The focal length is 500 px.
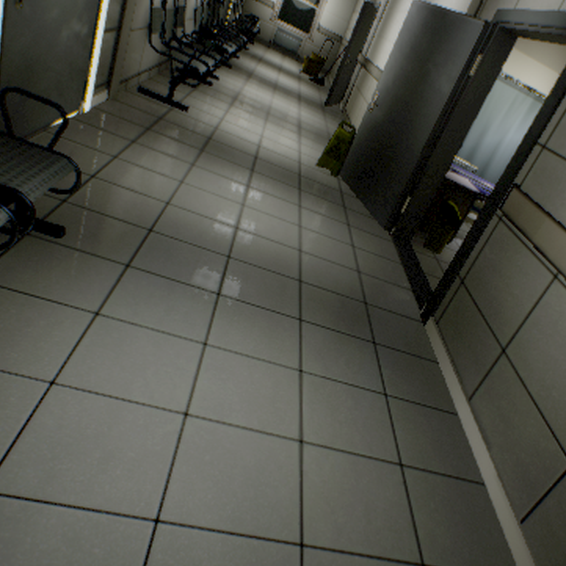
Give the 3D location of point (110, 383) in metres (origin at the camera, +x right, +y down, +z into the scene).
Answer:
(-0.67, 0.41, 2.15)

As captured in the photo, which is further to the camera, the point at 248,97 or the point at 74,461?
the point at 248,97

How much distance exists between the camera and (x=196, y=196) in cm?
412

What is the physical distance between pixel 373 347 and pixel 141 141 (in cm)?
289

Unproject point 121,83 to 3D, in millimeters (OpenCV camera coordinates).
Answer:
(-1590, -2022, 5669)

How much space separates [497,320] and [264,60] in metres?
11.9

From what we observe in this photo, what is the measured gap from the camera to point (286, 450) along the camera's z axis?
211 centimetres

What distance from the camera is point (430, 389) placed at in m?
2.89

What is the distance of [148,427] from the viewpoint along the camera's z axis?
2008 millimetres

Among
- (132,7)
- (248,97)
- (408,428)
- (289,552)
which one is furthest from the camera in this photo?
(248,97)

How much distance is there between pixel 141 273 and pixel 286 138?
4502 mm

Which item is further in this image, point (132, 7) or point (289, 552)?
point (132, 7)

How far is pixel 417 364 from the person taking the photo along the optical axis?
3.09 m

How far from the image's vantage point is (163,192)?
13.0ft

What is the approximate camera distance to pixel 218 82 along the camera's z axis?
8354mm

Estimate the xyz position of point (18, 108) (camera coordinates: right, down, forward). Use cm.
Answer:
(-162, -108, 357)

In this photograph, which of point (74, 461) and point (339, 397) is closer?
point (74, 461)

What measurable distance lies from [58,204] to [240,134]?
334cm

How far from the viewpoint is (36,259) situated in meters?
2.71

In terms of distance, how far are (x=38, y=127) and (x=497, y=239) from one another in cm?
329

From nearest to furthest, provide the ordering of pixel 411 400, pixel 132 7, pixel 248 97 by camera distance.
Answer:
pixel 411 400 → pixel 132 7 → pixel 248 97

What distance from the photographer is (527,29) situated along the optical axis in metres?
3.58

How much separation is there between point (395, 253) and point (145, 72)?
3.87 metres
